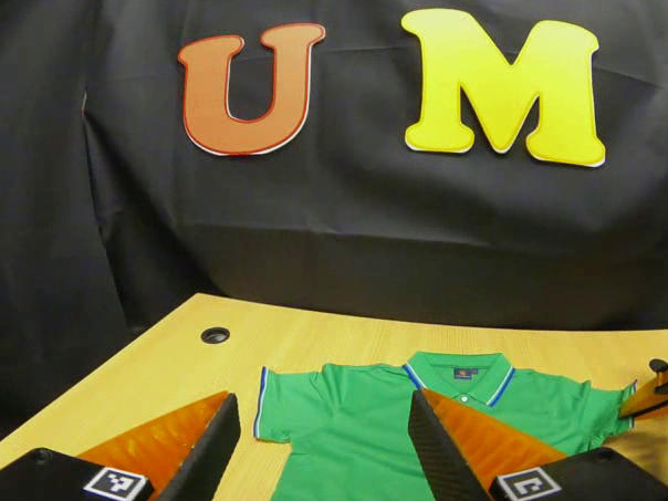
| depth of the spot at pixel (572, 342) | 49 centimeters. |
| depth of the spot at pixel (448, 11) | 41 centimeters. |
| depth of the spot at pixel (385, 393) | 42 centimeters. |
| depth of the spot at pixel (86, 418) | 33 centimeters. |
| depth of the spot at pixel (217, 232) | 64 centimeters. |
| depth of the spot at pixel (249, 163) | 58 centimeters. |
